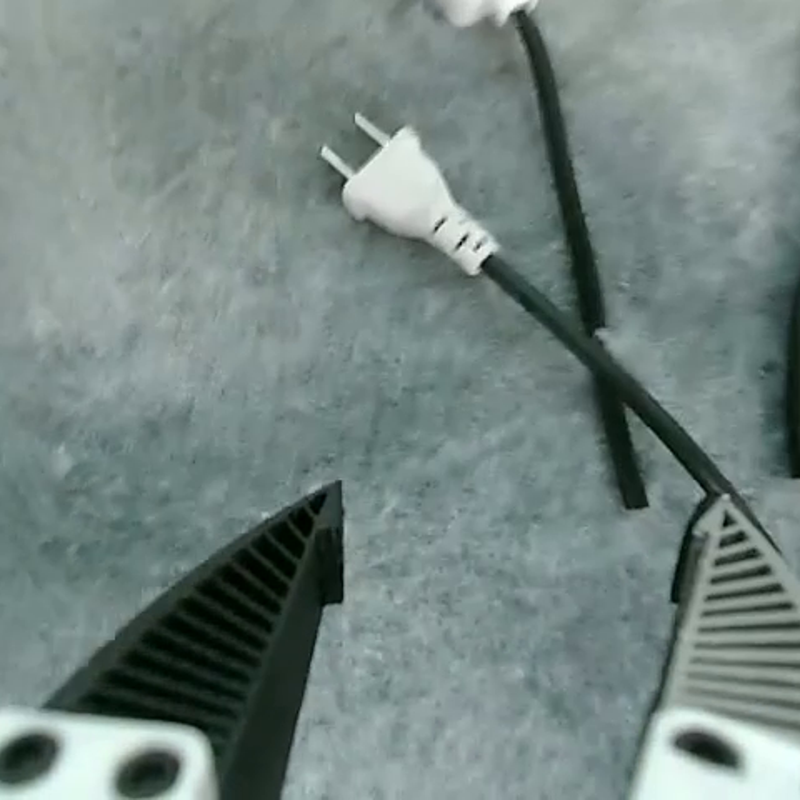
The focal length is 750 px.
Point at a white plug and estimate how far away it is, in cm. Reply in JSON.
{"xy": [399, 190], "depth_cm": 18.4}
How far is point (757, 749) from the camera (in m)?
0.073
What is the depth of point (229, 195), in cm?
19.9
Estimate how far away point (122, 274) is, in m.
0.196
